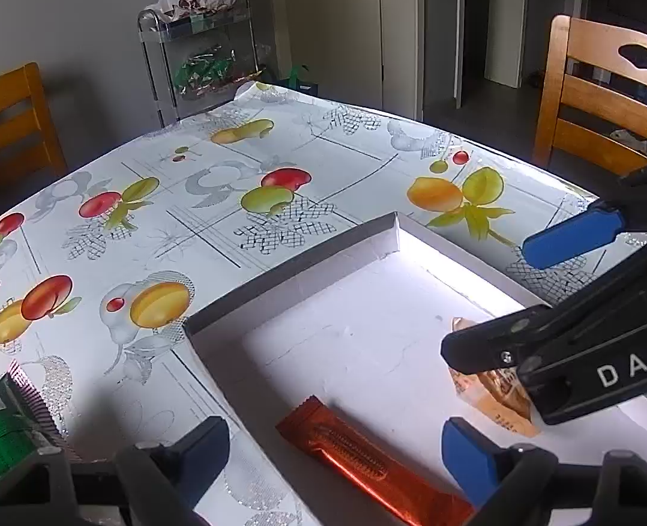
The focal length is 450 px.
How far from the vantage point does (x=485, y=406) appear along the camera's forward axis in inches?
8.68

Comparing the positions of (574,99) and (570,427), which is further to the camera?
(574,99)

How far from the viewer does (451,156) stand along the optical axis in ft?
1.525

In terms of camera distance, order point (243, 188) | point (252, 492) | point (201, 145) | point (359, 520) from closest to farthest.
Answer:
point (359, 520) < point (252, 492) < point (243, 188) < point (201, 145)

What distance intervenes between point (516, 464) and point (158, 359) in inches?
10.86

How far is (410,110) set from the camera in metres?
2.450

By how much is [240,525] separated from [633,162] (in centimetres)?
99.6

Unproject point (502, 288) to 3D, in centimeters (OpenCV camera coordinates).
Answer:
(12.4, 1.6, 29.2)

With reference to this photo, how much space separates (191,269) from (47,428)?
19.6cm

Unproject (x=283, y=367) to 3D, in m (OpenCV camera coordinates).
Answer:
(-0.027, 0.068, 0.288)

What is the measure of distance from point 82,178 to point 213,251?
31.9 cm

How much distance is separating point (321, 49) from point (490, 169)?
190.7 centimetres

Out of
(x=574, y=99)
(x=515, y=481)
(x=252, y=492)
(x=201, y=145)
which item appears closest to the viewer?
(x=515, y=481)

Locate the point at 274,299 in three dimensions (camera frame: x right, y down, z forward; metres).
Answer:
(-0.035, 0.026, 0.318)

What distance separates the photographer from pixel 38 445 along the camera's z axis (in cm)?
18.9

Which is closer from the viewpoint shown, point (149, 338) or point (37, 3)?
point (149, 338)

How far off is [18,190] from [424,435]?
1358 mm

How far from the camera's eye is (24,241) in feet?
1.517

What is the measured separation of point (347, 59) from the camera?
2205 mm

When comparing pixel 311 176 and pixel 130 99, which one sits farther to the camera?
pixel 130 99

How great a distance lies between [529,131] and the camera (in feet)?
7.673

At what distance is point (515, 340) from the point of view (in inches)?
5.25

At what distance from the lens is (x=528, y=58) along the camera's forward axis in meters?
2.947
